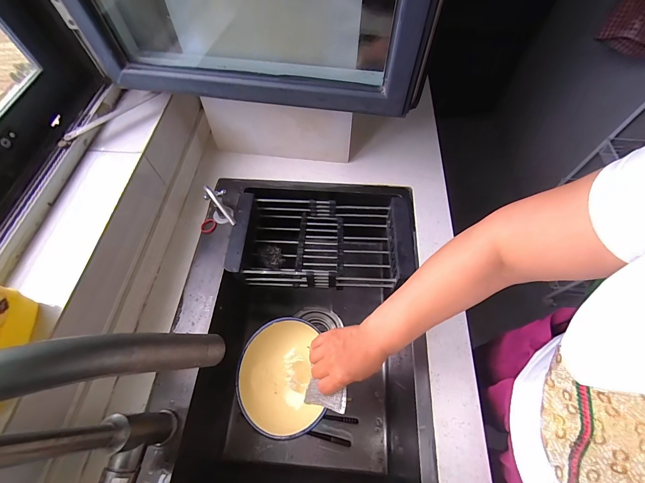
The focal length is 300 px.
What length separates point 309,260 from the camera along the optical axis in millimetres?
701

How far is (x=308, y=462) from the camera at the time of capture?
23.85 inches

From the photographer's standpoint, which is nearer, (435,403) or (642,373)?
(642,373)

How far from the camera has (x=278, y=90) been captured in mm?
535

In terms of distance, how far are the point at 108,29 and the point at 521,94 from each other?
1763mm

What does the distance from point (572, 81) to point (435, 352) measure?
1.74 meters

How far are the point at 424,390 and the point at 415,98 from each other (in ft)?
1.67

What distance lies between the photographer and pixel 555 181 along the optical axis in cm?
176.2

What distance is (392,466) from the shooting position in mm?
603

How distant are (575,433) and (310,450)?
0.52 meters

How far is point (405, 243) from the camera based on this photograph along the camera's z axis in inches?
24.90

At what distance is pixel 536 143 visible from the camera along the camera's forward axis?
5.659ft

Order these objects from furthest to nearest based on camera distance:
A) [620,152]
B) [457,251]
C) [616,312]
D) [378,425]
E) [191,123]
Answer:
[620,152] > [191,123] > [378,425] > [457,251] > [616,312]

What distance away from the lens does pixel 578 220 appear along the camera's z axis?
0.28 meters

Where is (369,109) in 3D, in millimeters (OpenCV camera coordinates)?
(84, -236, 537)

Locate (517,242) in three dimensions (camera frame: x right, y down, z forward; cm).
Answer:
(21.0, 0.1, 32.6)

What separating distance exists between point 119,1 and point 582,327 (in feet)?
2.55

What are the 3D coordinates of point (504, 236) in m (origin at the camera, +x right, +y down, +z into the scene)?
(0.201, -0.006, 0.334)

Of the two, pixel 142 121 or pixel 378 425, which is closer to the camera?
pixel 142 121

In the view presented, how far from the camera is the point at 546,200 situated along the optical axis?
31.5 centimetres

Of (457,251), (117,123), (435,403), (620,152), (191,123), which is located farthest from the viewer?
(620,152)

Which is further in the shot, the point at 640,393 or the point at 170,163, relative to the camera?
the point at 170,163

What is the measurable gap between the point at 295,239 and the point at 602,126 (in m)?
1.83
